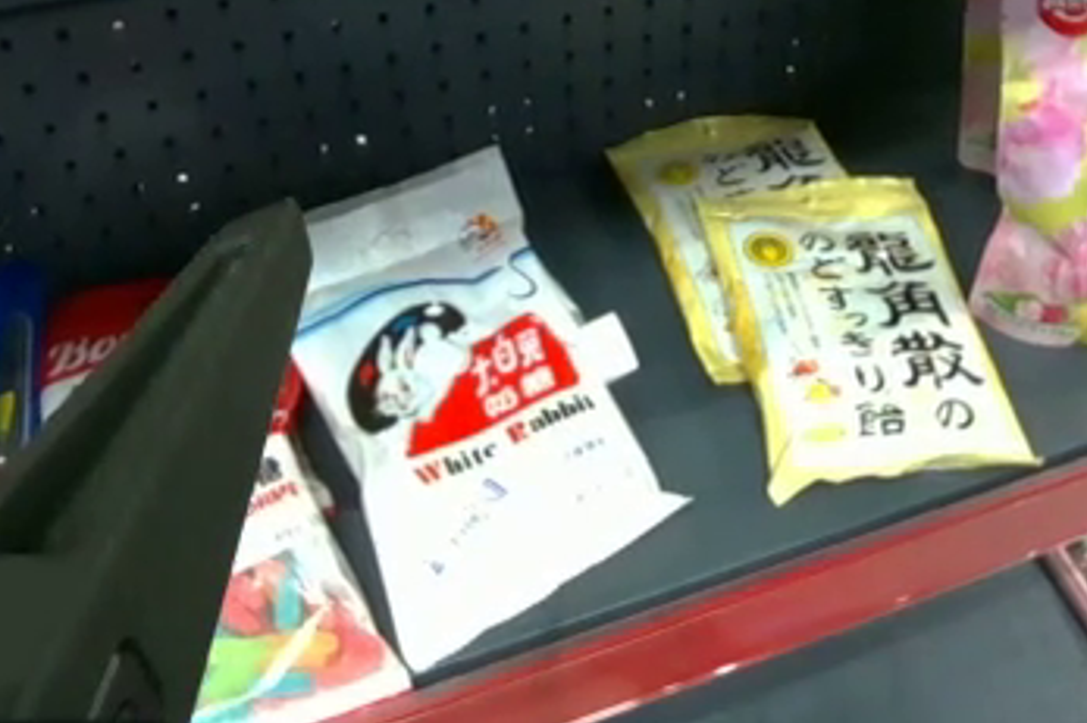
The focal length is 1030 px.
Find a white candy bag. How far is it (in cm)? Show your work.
Location: (480, 427)
Endpoints: (344, 202), (550, 592)
Size in pixels = sqrt((550 - 344)**2 + (592 - 202)**2) = 441 px
True size ~ 21.5 cm
Distance = focal length * true size / size in pixels = 1030 * 21.5 / 441 = 50.2 cm
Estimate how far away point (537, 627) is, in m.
0.44
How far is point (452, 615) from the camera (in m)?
0.44
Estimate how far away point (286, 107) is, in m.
0.54
